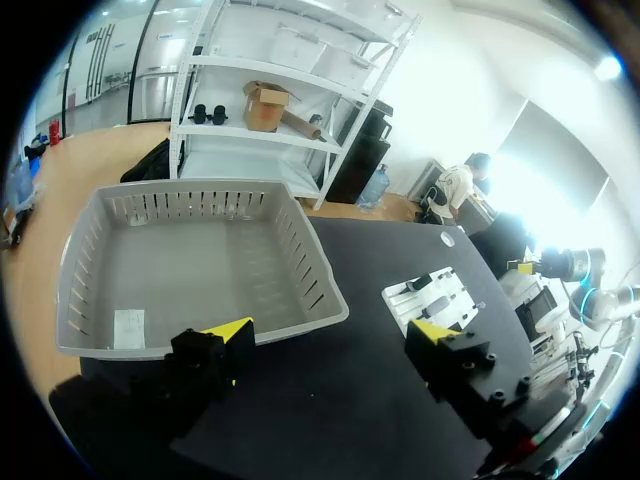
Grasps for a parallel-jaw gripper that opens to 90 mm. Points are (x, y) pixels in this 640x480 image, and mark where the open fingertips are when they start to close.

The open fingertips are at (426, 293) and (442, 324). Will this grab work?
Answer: Yes

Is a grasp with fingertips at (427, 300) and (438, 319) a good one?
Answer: Yes

